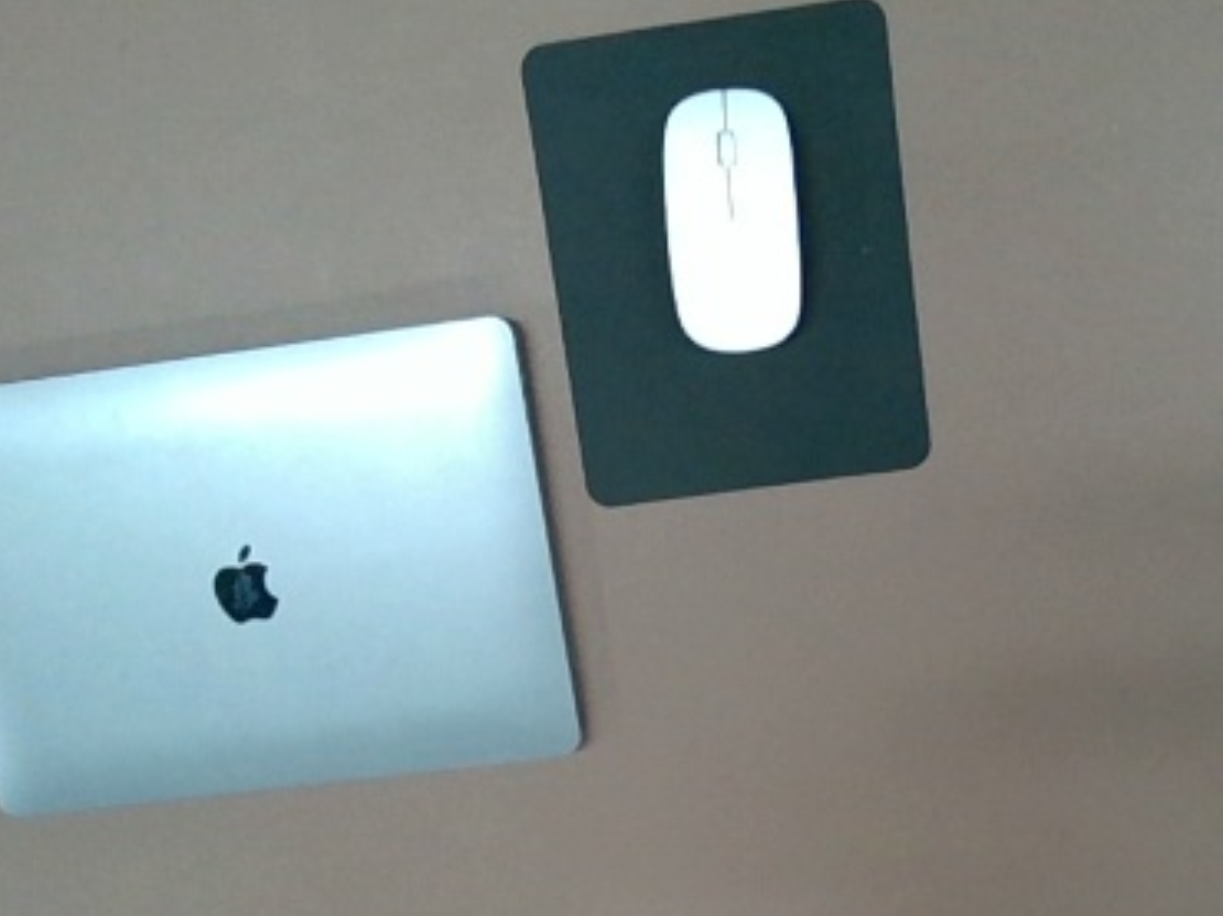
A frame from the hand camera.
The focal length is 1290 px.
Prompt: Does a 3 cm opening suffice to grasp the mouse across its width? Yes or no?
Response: No.

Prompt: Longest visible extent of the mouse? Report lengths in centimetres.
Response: ~11.2 cm.

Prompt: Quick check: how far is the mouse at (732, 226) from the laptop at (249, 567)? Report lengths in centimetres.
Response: ~28.1 cm.

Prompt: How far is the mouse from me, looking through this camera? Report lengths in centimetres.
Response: ~56.7 cm.

